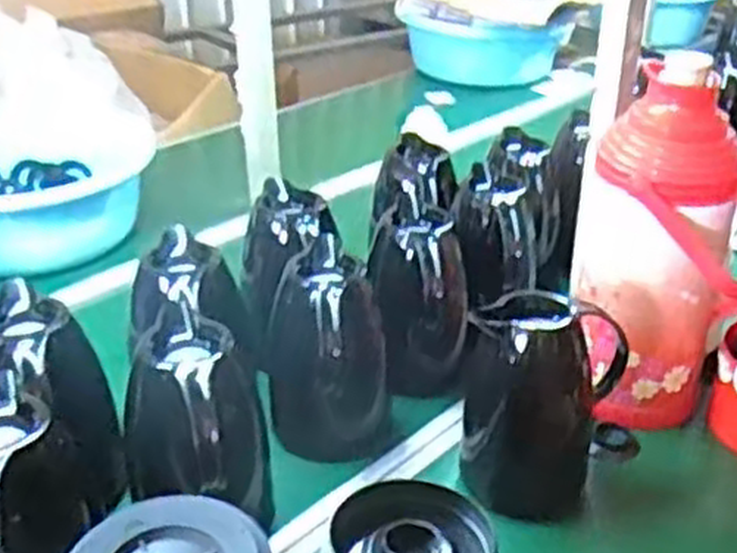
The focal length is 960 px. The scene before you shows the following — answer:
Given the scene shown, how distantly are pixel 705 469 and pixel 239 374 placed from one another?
1.844 feet

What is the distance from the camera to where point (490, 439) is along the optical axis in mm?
906

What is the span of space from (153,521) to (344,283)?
403 mm

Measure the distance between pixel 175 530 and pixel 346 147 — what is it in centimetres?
99.3

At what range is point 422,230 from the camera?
1045 millimetres

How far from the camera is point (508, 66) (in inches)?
86.08

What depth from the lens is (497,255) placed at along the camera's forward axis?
111.7 cm

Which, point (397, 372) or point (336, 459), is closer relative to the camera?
point (336, 459)

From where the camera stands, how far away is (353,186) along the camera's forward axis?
4.904 ft

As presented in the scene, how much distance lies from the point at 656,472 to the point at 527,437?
302mm

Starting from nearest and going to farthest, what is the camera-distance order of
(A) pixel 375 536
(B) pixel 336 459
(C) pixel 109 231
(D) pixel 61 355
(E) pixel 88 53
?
(A) pixel 375 536 → (D) pixel 61 355 → (B) pixel 336 459 → (C) pixel 109 231 → (E) pixel 88 53

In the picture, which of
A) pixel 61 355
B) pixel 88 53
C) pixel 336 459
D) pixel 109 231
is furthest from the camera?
pixel 88 53

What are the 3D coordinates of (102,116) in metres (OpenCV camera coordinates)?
(-0.543, -0.325, 2.089)

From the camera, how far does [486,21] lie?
2112mm

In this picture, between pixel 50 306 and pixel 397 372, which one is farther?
pixel 397 372

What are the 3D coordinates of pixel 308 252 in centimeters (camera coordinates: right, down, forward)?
(-6.0, -2.4, 100.3)

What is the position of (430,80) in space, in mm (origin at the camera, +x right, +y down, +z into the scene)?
(145, -450, 2246)

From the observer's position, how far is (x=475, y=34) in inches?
82.54

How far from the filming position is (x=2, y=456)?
0.726 metres

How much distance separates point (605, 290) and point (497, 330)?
194mm

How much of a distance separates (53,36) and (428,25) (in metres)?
0.781

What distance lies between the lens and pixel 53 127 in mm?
2083

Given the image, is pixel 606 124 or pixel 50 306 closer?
pixel 50 306
